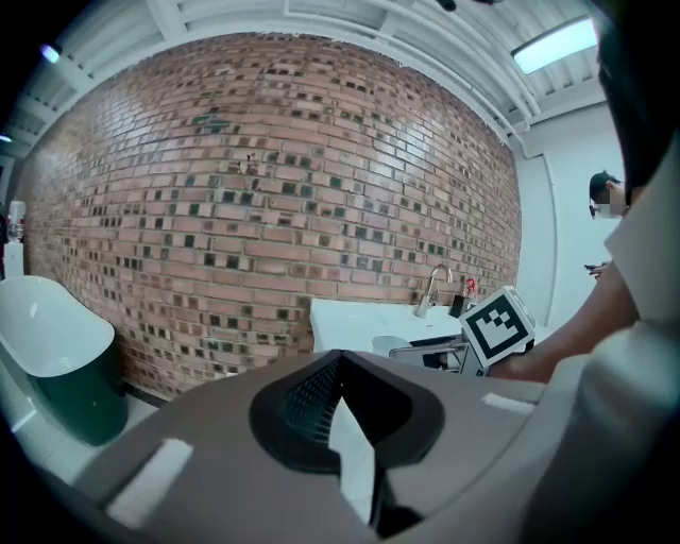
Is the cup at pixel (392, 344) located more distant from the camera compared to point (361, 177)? No
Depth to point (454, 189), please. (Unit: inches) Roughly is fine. 29 in
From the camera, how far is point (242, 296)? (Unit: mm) 555 mm
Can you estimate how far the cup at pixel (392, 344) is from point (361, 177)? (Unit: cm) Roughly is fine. 63 cm
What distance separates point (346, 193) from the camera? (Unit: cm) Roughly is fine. 60 cm
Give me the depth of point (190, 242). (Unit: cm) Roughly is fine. 48 cm
